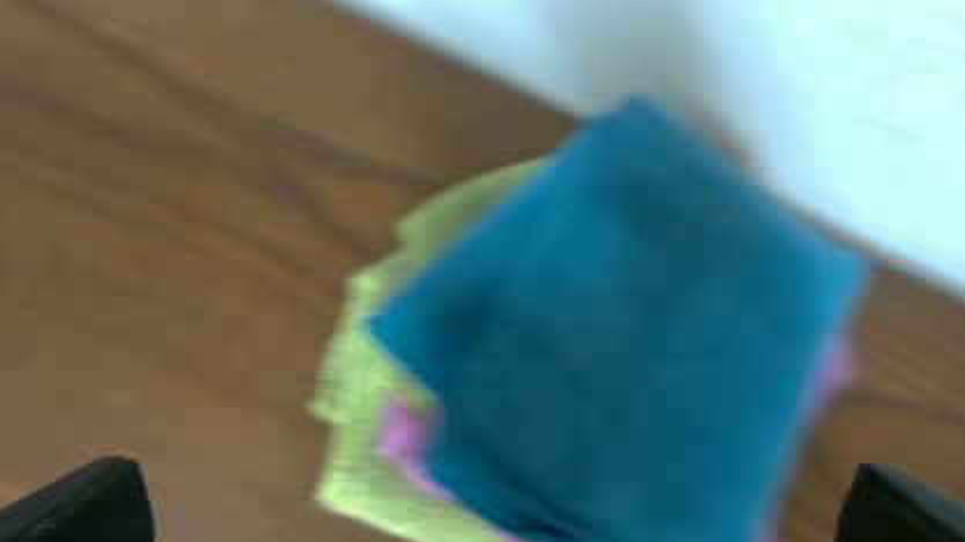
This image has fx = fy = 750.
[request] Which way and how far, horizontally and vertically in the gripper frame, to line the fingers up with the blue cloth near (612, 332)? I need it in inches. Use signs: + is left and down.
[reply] -1.7, 2.8
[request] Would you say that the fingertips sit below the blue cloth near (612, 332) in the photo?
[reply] yes
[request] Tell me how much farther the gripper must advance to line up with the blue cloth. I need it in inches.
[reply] 5.7
